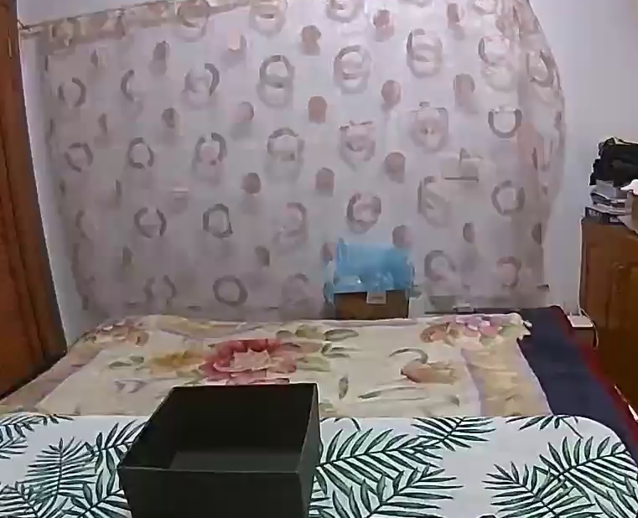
Prompt: How far apart, point to point, are the spot at pixel column 65, row 142 and the floral cover near column 298, row 351?
Options: 163 centimetres | 492 centimetres | 283 centimetres | 854 centimetres
Response: 163 centimetres

Prompt: Please tell me the depth of the floral cover near column 298, row 351 as seen from the camera.
Options: 137 centimetres | 193 centimetres
Response: 137 centimetres

Prompt: I want to know how far the spot at pixel column 428, row 204 is from the spot at pixel column 200, row 130.
Options: 102 centimetres | 192 centimetres
Response: 102 centimetres

Prompt: Work out how far the spot at pixel column 593, row 75 is from the camera's viewpoint.
Options: 46 centimetres | 201 centimetres | 96 centimetres
Response: 201 centimetres

